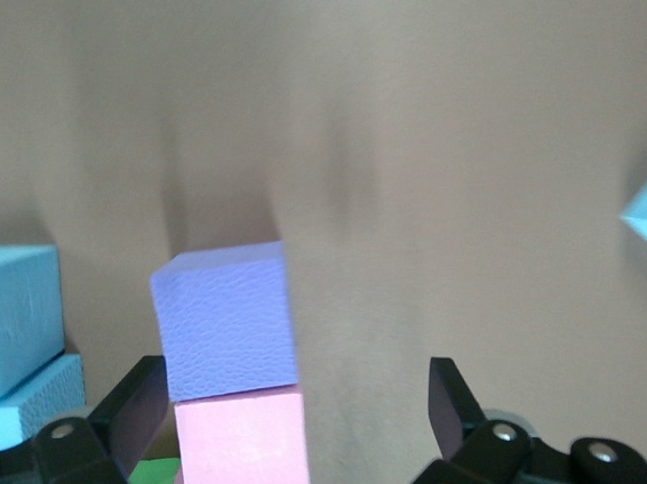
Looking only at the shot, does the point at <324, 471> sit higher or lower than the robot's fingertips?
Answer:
The point at <324, 471> is lower in the shot.
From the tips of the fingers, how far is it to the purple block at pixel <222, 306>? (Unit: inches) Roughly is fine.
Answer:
2 inches.
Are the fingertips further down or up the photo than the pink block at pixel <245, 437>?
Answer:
In the photo, the fingertips appear further up.
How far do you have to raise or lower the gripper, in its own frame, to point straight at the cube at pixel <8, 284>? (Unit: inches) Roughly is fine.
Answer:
1 inch up.
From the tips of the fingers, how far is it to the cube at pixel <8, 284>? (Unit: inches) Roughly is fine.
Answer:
6 inches.
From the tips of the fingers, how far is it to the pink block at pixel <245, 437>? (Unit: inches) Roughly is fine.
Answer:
2 inches.
